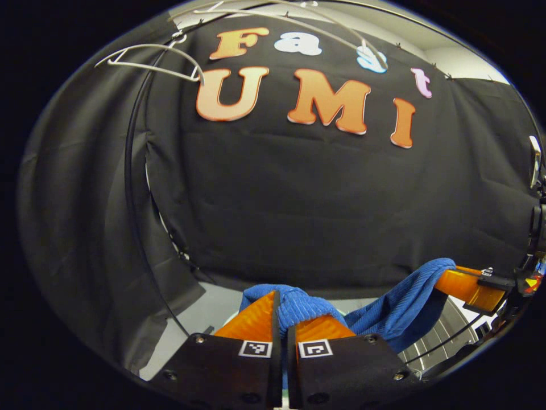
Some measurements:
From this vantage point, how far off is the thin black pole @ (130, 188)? Approx. 31.1 cm
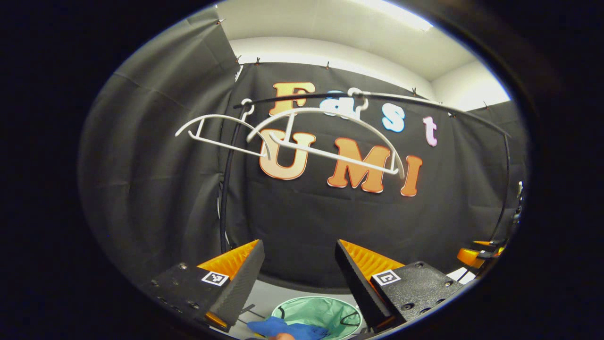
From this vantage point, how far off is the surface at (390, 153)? Approx. 77.2 cm
